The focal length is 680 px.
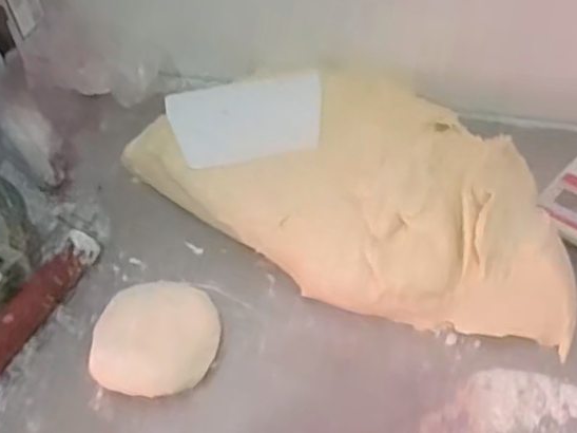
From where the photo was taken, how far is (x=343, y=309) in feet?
1.925

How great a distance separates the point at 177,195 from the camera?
0.635 m

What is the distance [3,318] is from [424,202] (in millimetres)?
358

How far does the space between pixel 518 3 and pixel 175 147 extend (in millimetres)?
379

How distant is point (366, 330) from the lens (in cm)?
57.6

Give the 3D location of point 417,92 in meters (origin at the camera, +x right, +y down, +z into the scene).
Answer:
(0.137, -0.132, 0.721)

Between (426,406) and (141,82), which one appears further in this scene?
(141,82)

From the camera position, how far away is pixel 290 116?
65.8 centimetres

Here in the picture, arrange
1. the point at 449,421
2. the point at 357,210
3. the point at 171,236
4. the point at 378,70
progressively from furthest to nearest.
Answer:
the point at 378,70, the point at 171,236, the point at 357,210, the point at 449,421

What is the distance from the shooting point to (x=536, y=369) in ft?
1.820

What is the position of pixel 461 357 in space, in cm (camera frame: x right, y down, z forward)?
(14.5, 11.8, 56.6)

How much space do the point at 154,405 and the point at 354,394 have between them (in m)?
0.158

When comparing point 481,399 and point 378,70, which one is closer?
point 481,399

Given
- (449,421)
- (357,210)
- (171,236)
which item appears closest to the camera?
(449,421)

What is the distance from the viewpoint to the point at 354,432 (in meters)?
0.525

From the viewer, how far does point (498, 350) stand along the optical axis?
0.571 m

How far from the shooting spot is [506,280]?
0.555 m

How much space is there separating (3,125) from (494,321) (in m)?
0.457

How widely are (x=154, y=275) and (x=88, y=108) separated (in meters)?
0.249

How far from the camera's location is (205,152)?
642mm

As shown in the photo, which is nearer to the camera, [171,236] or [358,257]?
[358,257]

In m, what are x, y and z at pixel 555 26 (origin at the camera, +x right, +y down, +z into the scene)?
(0.277, -0.197, 0.697)

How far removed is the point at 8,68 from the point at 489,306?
0.440 metres
